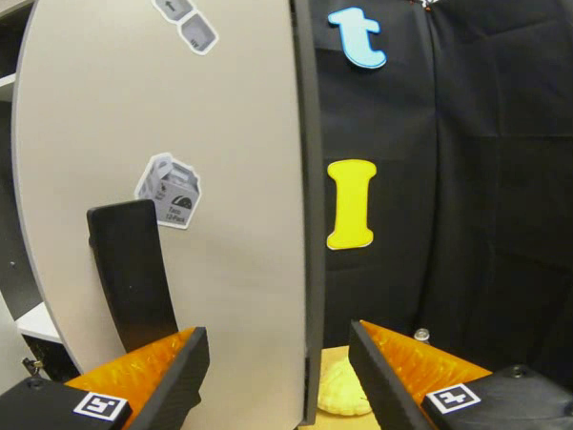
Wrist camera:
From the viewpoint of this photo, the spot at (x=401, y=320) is 117 cm away.
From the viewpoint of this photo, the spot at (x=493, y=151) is 78 cm away.
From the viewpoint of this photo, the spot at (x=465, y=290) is 94 cm away.
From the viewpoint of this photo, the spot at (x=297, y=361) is 36 cm away.
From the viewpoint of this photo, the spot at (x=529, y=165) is 65 cm away.
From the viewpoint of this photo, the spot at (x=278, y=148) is 28 cm away.
